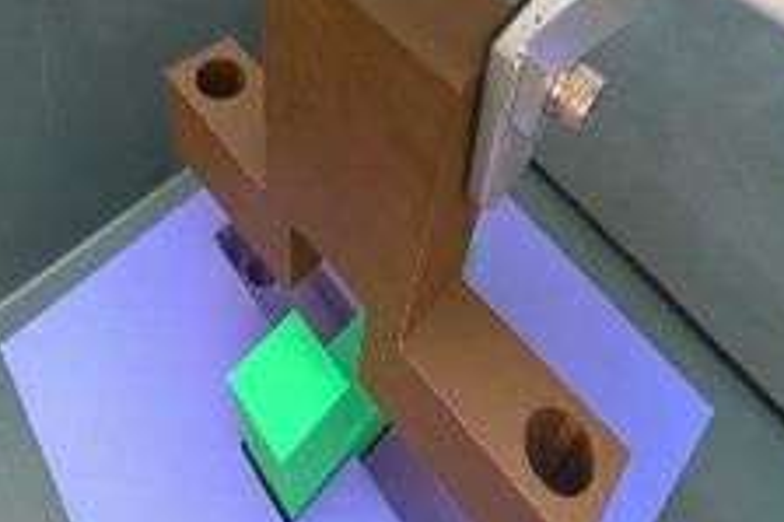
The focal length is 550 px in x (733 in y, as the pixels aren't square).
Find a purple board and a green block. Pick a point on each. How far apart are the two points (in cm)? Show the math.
Purple board: pixel (120, 383), depth ≈ 23.7 cm
Green block: pixel (288, 394), depth ≈ 18.5 cm
Gap in the image plane ≈ 8.2 cm
Depth gap = 23.7 − 18.5 = 5.2 cm
Straight-line distance = √(gap in the image plane² + depth gap²) = √(8.2² + 5.2²) = 9.7 cm
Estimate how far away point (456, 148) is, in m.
0.12
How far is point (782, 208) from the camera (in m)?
0.30
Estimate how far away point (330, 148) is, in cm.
14.2
